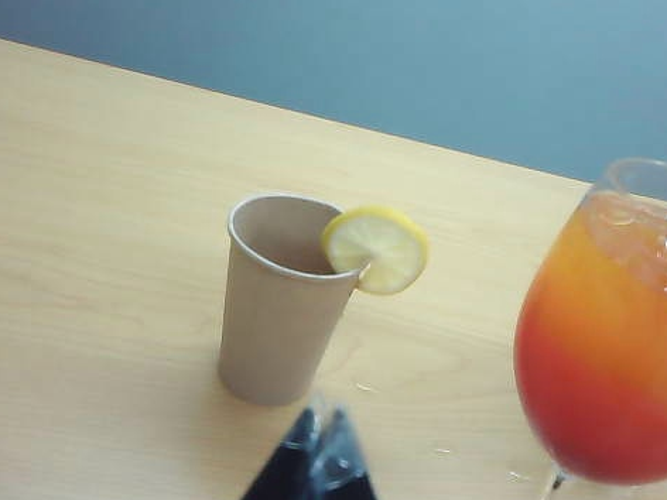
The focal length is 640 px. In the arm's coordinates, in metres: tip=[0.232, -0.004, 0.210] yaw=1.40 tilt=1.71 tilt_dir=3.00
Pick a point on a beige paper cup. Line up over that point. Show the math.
Beige paper cup: at (287, 298)
Going straight down, the gripper lands: below the picture
Gap right in the picture: about -0.016 m
Gap up in the picture: about 0.184 m
Picture right, in the arm's axes = (cos(yaw), sin(yaw)) = (cos(1.40), sin(1.40)) = (0.170, 0.985)
Picture up, in the arm's axes = (-sin(yaw), cos(yaw)) = (-0.985, 0.170)
Move = gap right * picture right + gap up * picture up = -0.016 * (0.170, 0.985) + 0.184 * (-0.985, 0.170) = (-0.184, 0.016) m
New position = tip + move = (0.232, -0.004) + (-0.184, 0.016) = (0.048, 0.012) m
Distance to move = sqrt((-0.184)^2 + 0.016^2) = 0.185 m
Lined up before the move (within 0.02 m)? 0.185 >= 0.02, so no
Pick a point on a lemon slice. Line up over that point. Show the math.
Lemon slice: at (378, 240)
Going straight down, the gripper lands: below the picture
Gap right in the picture: about 0.021 m
Gap up in the picture: about 0.207 m
Picture right, in the arm's axes = (cos(yaw), sin(yaw)) = (cos(1.40), sin(1.40)) = (0.170, 0.985)
Picture up, in the arm's axes = (-sin(yaw), cos(yaw)) = (-0.985, 0.170)
Move = gap right * picture right + gap up * picture up = 0.021 * (0.170, 0.985) + 0.207 * (-0.985, 0.170) = (-0.200, 0.056) m
New position = tip + move = (0.232, -0.004) + (-0.200, 0.056) = (0.032, 0.052) m
Distance to move = sqrt((-0.200)^2 + 0.056^2) = 0.208 m
Lined up before the move (within 0.02 m)? 0.208 >= 0.02, so no
